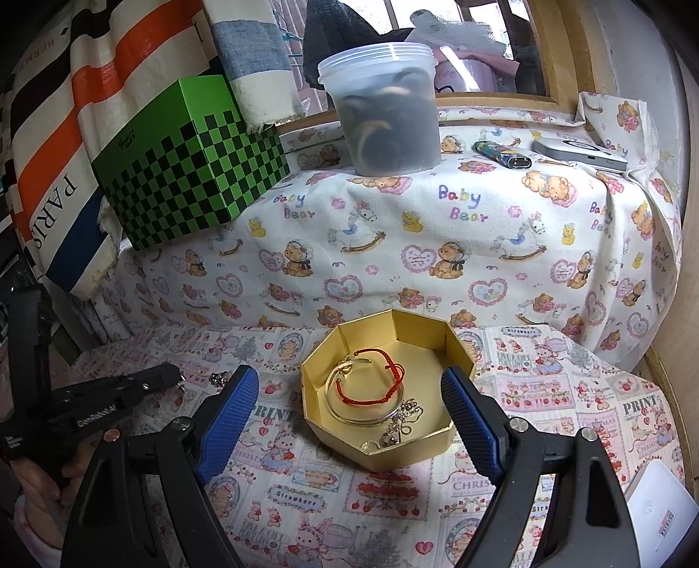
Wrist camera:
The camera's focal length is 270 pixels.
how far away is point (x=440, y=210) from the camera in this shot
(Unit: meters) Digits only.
0.180
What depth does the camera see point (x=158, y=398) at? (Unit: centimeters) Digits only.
23.2
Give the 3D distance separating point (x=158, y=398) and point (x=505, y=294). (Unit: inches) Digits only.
14.8
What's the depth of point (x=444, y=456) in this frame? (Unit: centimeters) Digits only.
14.7
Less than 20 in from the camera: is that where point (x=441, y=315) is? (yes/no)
Yes.
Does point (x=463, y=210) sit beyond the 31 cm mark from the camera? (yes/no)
No.
